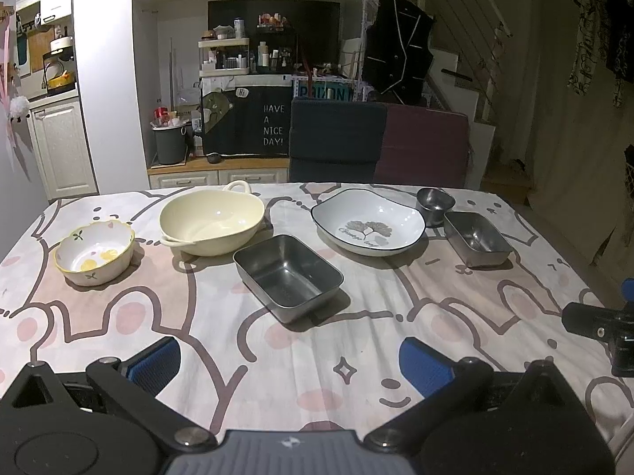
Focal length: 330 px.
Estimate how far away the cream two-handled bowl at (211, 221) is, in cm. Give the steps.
Real span ≈ 18.0 cm
Opposite edges: (160, 228), (264, 213)
Apparent span = √((264 − 160)² + (228 − 213)²) = 105 px
Distance = focal length × real span ÷ apparent span = 330 × 18.0 ÷ 105 = 56.6 cm
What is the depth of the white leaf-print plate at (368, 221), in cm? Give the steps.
Real span ≈ 19.5 cm
Opposite edges: (318, 203), (416, 244)
Apparent span = √((416 − 318)² + (244 − 203)²) = 106 px
Distance = focal length × real span ÷ apparent span = 330 × 19.5 ÷ 106 = 60.7 cm
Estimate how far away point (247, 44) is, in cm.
182.0
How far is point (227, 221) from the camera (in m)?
0.620
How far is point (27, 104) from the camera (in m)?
0.776
